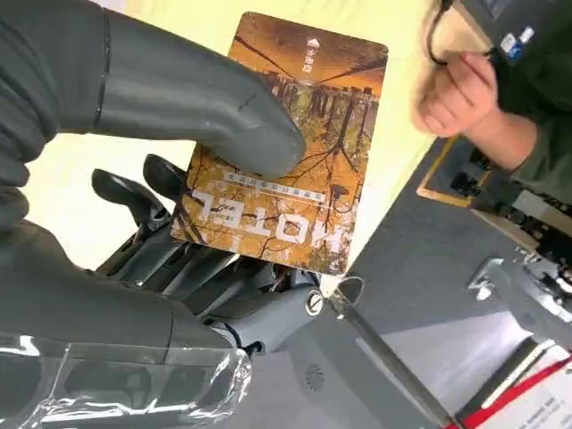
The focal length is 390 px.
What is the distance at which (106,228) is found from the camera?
0.34 meters

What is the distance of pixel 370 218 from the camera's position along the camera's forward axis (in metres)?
0.54

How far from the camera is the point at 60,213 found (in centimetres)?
31.5

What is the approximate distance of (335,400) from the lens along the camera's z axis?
4.206 feet

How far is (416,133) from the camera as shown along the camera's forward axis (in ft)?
1.60

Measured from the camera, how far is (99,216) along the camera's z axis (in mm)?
334

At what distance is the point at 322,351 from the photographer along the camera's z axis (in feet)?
4.42

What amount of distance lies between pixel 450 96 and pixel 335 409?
1165mm

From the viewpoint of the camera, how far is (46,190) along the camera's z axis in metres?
0.30

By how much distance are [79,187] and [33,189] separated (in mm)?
31

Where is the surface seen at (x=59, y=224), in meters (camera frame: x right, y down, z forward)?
(-0.185, 0.009, 0.318)

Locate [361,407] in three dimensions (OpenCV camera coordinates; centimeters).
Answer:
(24.1, 61.5, 121.7)

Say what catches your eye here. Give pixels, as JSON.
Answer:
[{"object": "brown-orange card", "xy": [324, 147]}]
